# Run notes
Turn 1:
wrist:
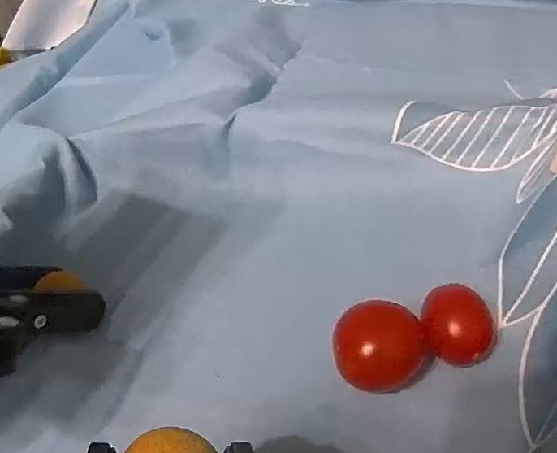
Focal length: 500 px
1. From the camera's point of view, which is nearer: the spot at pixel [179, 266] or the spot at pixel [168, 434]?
The spot at pixel [168, 434].
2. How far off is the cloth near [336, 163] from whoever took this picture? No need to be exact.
Approx. 9 in.
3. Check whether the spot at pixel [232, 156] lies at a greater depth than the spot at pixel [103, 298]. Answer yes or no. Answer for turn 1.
Yes.
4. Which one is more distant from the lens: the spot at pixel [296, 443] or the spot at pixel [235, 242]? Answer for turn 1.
The spot at pixel [235, 242].
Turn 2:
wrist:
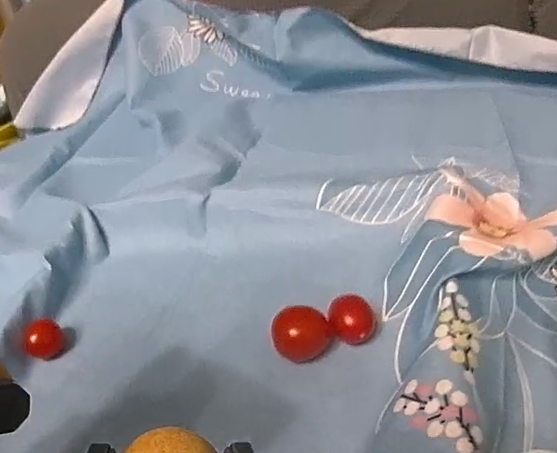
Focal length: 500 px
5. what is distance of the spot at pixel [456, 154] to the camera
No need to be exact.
Approx. 16 in.
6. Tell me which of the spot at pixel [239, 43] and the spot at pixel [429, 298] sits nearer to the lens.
The spot at pixel [429, 298].
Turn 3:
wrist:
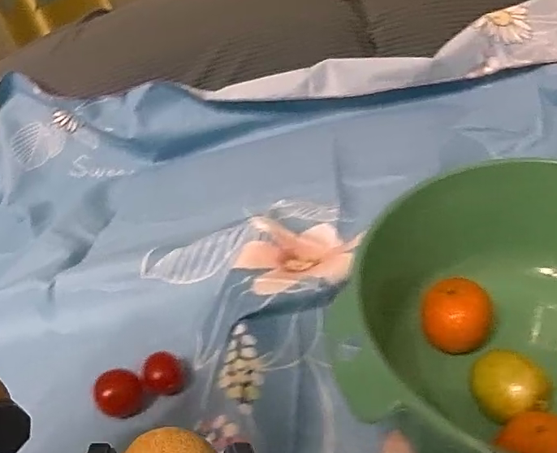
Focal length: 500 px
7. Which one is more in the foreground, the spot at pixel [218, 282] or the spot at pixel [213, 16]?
The spot at pixel [218, 282].
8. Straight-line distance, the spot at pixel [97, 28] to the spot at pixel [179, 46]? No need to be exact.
Approx. 6 in.
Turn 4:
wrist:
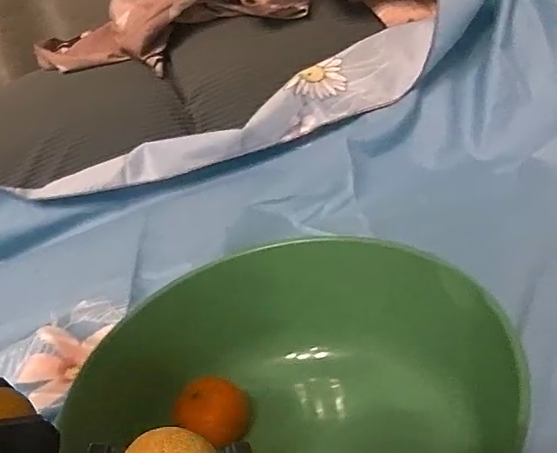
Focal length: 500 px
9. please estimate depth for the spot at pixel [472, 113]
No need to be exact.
Approx. 21 in.
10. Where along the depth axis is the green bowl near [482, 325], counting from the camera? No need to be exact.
Approx. 8 in.
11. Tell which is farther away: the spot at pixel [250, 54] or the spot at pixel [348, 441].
The spot at pixel [250, 54].
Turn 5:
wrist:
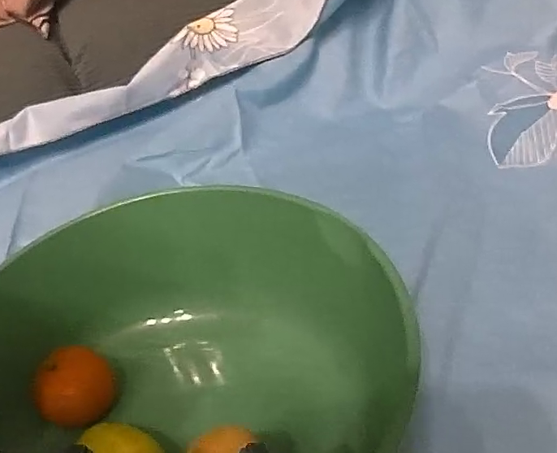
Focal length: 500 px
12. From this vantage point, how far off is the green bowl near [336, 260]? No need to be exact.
Approx. 8 in.
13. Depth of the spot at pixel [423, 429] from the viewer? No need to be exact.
Approx. 8 in.
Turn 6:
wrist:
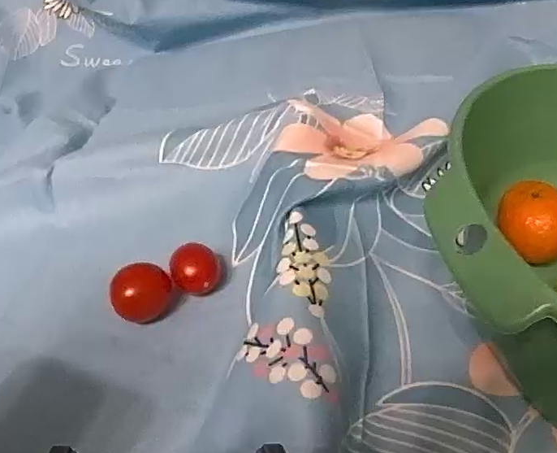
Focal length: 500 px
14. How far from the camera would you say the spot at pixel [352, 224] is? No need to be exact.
Approx. 10 in.
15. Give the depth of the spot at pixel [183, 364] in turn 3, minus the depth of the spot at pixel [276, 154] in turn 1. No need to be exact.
2 in.
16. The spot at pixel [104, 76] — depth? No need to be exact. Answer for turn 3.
Approx. 24 in.
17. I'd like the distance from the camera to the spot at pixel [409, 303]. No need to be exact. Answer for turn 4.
Approx. 10 in.
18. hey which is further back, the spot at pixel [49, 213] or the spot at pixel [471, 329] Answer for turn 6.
The spot at pixel [49, 213].
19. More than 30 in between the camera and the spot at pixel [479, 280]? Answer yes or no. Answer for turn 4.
No.
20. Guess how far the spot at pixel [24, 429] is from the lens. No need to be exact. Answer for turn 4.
Approx. 5 in.
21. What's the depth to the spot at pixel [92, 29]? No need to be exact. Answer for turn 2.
Approx. 24 in.
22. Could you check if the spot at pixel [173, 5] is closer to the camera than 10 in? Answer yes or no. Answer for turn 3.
No.
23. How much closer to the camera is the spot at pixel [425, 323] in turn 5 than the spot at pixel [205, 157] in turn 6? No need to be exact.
2 in.
